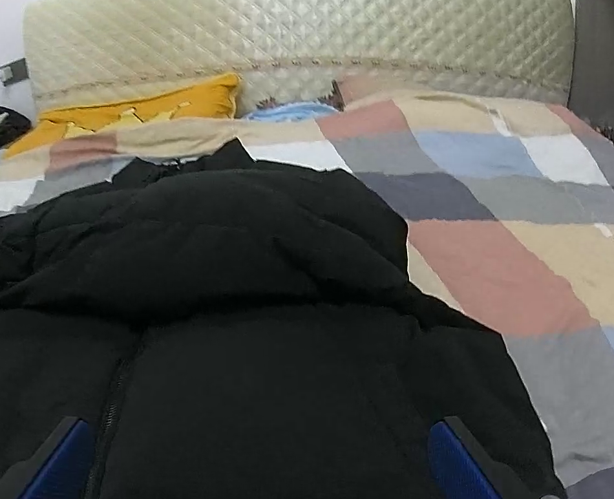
farther from camera: the spot at (117, 211) or the spot at (314, 84)?

the spot at (314, 84)

Can you tell if the spot at (507, 289) is more than 0.69 meters away from the camera? Write 1 for yes and 0 for no.

0

Estimate the camera's range to the spot at (432, 485). Answer in m.

0.184 meters

Depth estimate for the spot at (541, 479), please. Answer in m.

0.178 meters

Quick one: depth of the spot at (269, 266) (m)?

0.316 meters

